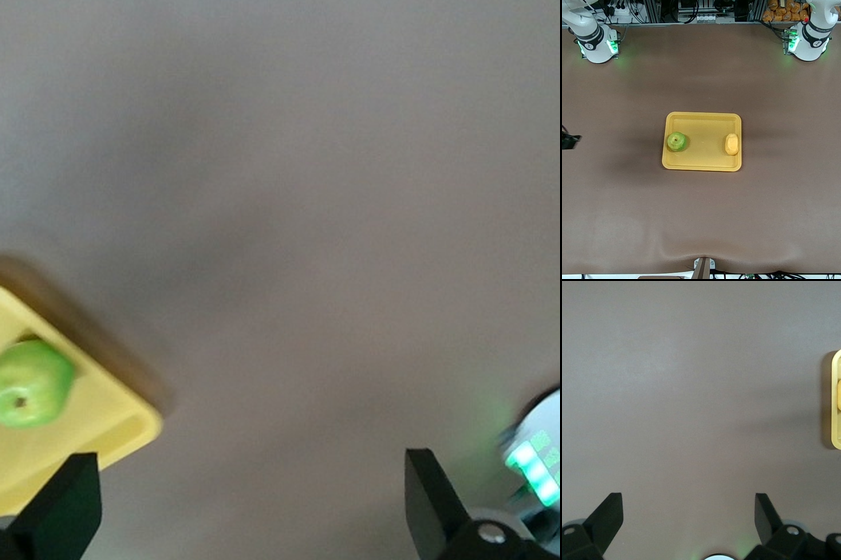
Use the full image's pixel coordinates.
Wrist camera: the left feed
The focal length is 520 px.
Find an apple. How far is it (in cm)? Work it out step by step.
Location: (26, 384)
Endpoints: (2, 423), (54, 349)
Size in pixels = √((54 − 2)² + (423 − 349)²) = 90 px
Physical size ≈ 8.3 cm
Distance = focal length × physical size ÷ size in pixels = 520 × 8.3 ÷ 90 = 48.0 cm
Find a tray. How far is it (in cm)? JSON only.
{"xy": [110, 417], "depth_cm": 59.8}
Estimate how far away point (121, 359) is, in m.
0.56
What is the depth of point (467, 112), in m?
0.45
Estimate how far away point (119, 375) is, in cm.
56.9
